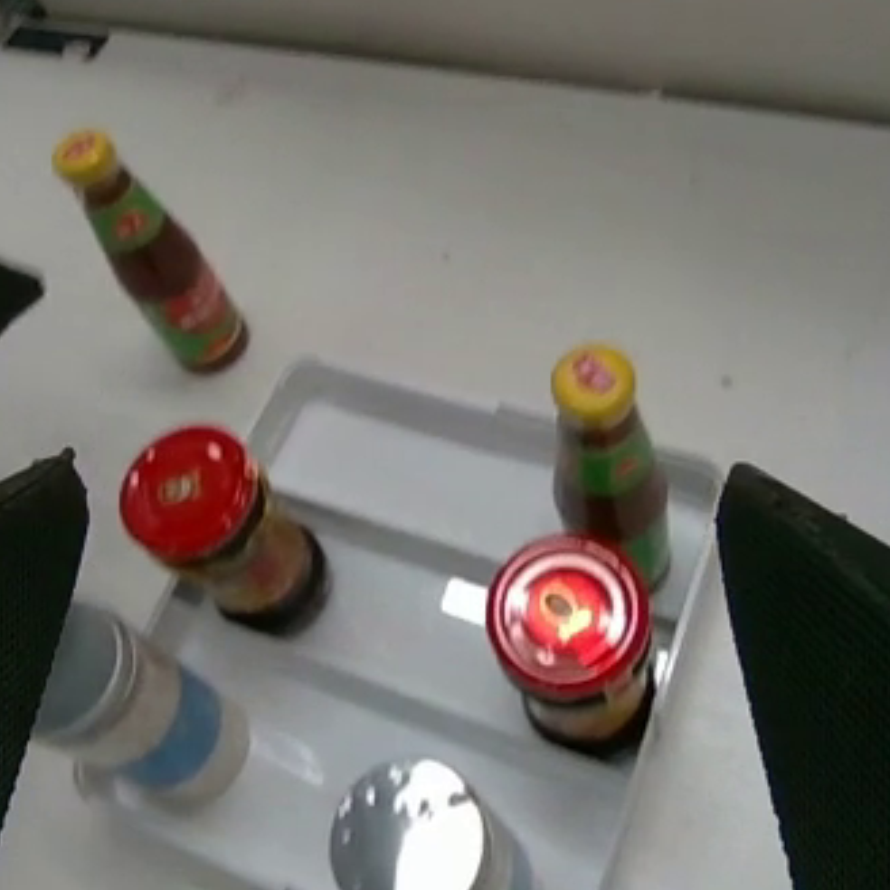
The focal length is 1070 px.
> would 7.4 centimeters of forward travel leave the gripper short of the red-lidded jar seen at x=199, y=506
yes
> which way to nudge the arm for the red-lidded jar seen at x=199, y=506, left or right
left
